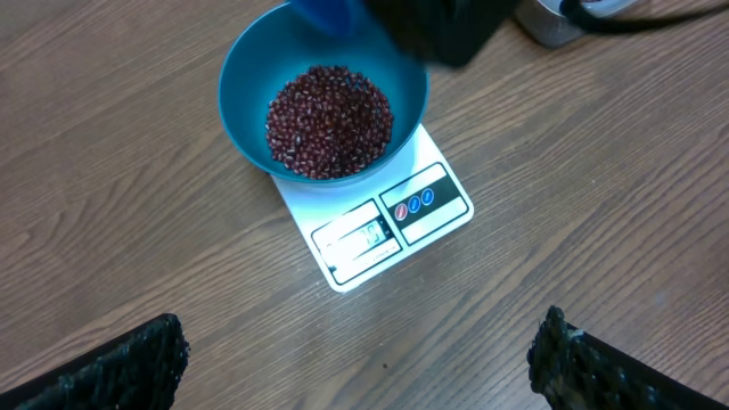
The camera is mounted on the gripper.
Can you tell how far the beans at pixel 328,123 is from the camera in millimeters? Return JSON.
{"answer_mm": 334}

How far into the scene is the surface at 575,181, counting from the camera in millimeters? Return JSON.
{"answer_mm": 361}

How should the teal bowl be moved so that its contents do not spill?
Keep it level and move slowly.

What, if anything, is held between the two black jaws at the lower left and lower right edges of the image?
Nothing is held between the two jaws, which are wide apart.

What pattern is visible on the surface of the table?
The table surface displays a brown wood-grain pattern with darker streaks.

